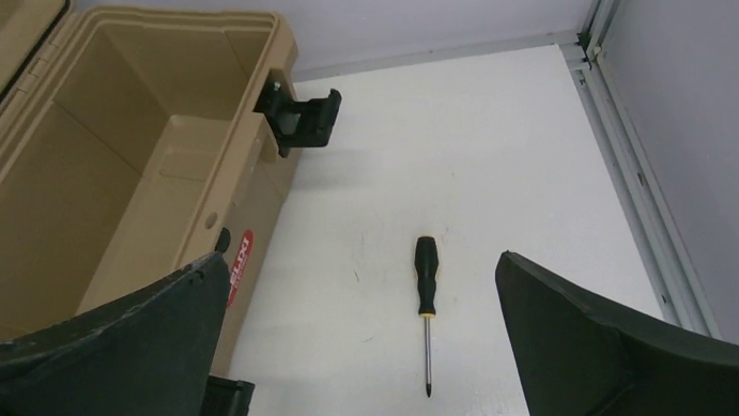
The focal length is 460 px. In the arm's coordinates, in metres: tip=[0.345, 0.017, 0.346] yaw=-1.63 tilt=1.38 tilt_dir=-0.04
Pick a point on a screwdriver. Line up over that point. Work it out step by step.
Screwdriver: at (427, 292)
Going straight down, the gripper lands at: (410, 388)
Gap right in the image ≈ 0.022 m
Gap up in the image ≈ 0.088 m
Image right, in the arm's axes = (cos(yaw), sin(yaw)) = (cos(-1.63), sin(-1.63)) = (-0.059, -0.998)
Image up, in the arm's axes = (-sin(yaw), cos(yaw)) = (0.998, -0.059)
Move = gap right × image right + gap up × image up = 0.022 × (-0.059, -0.998) + 0.088 × (0.998, -0.059) = (0.087, -0.027) m
Target = tip + move = (0.345, 0.017) + (0.087, -0.027) = (0.432, -0.010) m
Distance to move = √(0.087² + (-0.027)²) = 0.091 m
Already lined up (within 0.02 m)? 0.091 ≥ 0.02, so no
